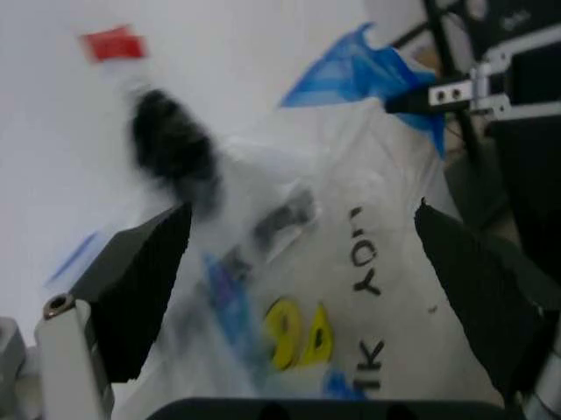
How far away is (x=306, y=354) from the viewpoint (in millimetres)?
352

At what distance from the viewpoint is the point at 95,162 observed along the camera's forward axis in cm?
29.2

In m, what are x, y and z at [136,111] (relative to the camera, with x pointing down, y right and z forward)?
(-0.084, -0.158, 0.317)

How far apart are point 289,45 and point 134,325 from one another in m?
0.433

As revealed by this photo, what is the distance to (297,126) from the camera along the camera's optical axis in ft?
1.438

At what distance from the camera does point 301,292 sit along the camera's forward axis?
1.203 ft

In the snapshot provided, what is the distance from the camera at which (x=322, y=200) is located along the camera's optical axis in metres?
0.362

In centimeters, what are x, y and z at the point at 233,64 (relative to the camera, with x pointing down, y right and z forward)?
(-15.2, -6.0, 39.1)

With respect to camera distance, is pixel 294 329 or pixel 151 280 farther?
pixel 294 329

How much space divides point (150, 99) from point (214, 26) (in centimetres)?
12.7

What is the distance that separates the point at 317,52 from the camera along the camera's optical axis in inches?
19.03

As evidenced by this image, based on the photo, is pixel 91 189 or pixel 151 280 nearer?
pixel 151 280

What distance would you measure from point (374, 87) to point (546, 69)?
0.114 m

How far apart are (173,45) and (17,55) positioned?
0.491 feet

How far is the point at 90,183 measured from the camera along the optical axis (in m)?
0.288

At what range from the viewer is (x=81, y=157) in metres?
0.286

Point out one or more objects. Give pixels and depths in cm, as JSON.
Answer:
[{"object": "bag", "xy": [351, 263], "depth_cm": 38.1}]

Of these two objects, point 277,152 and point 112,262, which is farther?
point 277,152
